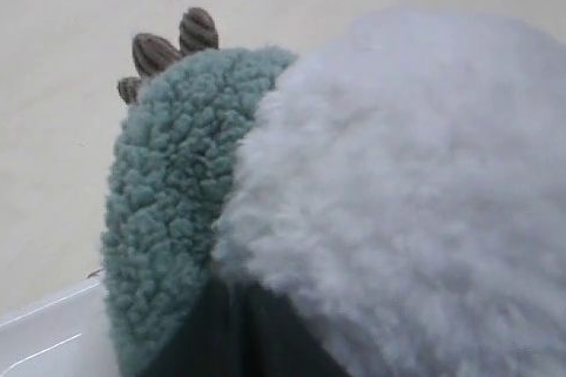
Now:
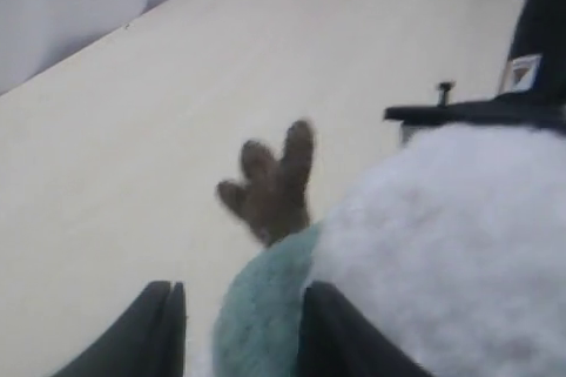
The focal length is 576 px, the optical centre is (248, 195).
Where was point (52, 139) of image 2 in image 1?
out of view
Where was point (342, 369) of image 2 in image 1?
on the gripper
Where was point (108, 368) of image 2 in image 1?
on the gripper
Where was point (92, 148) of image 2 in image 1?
[31, 37]
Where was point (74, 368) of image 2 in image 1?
on the gripper
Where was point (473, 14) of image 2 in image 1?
out of view
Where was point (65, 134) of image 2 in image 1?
[1, 19]
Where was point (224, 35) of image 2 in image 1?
out of view
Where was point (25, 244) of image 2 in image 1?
out of view
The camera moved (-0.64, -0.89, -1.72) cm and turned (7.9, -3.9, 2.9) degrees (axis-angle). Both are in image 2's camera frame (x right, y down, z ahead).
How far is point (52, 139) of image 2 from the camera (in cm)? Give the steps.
In image 1: out of view, so can't triangulate
Depth by eye ≈ 42.0 cm
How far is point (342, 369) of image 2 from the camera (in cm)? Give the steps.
In image 1: it moves with the camera, so can't triangulate
Depth by eye ≈ 8.3 cm
